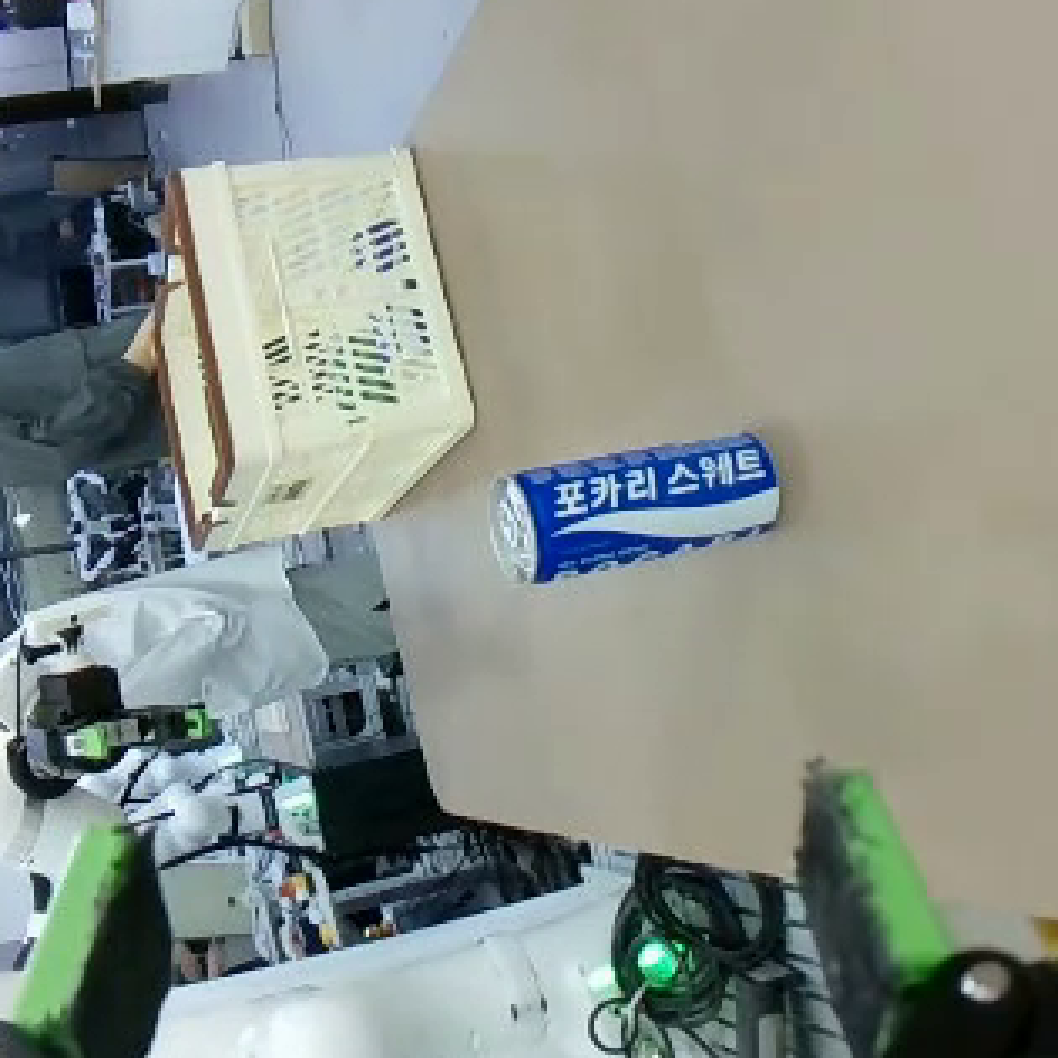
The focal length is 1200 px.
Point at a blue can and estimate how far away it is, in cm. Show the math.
Pixel: (569, 518)
Edge pixels: (495, 535), (778, 474)
Apparent size = sqrt((778 - 495)^2 + (535 - 474)^2) = 289 px
True size: about 13.8 cm
Distance from the camera = focal length * true size / apparent size = 1200 * 13.8 / 289 = 57.3 cm
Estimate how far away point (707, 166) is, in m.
0.581
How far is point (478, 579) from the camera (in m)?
1.008
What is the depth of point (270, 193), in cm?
93.6
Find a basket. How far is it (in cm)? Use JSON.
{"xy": [314, 381], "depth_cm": 91.8}
